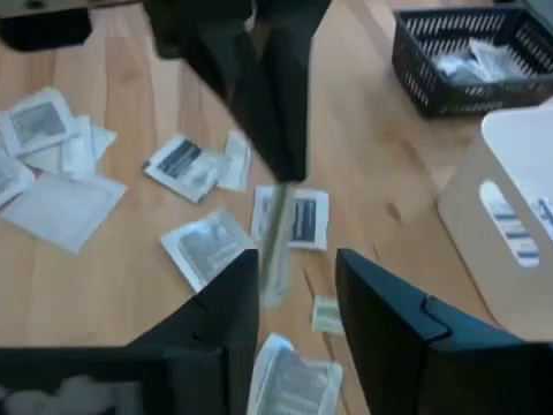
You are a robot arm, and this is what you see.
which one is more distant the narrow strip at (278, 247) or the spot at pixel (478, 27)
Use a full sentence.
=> Of the narrow strip at (278, 247) and the spot at pixel (478, 27), the more remote from the camera is the spot at pixel (478, 27).
